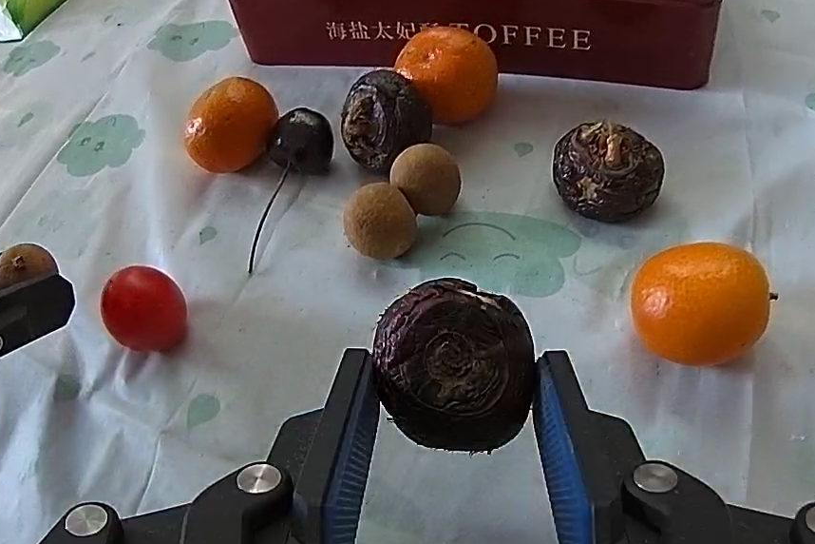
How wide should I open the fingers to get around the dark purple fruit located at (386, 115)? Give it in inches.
1.3 inches
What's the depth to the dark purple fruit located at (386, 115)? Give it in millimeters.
204 millimeters
